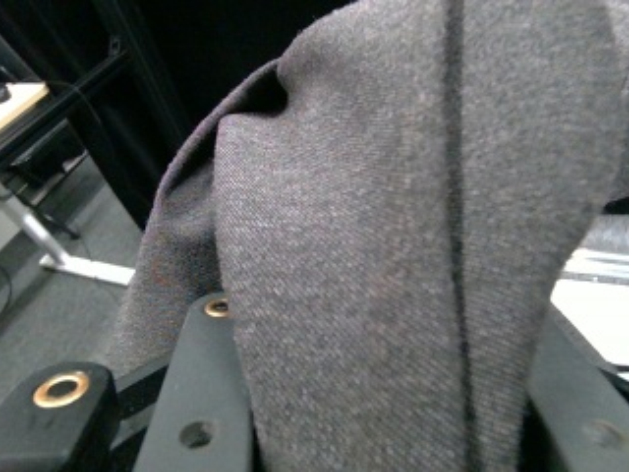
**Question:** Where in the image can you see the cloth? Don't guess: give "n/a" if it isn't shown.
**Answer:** 427,244

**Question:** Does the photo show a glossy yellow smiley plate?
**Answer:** No

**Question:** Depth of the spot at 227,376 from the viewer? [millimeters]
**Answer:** Around 70 mm

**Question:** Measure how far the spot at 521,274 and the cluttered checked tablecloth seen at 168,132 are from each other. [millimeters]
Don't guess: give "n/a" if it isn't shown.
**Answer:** n/a

